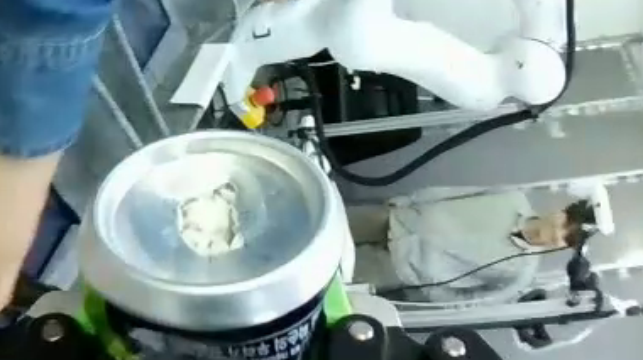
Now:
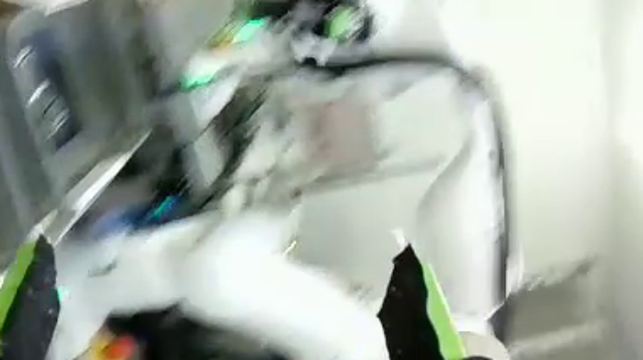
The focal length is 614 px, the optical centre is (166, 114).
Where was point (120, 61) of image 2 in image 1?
out of view
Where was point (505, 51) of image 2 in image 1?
out of view
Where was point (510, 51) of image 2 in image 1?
out of view
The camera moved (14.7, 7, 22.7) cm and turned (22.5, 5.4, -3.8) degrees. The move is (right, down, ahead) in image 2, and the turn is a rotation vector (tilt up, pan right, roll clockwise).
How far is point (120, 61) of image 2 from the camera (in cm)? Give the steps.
Same point in image 1: out of view, so can't triangulate
Depth ~ 82.9 cm
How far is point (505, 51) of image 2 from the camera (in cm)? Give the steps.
Same point in image 1: out of view, so can't triangulate
Depth ~ 227.6 cm
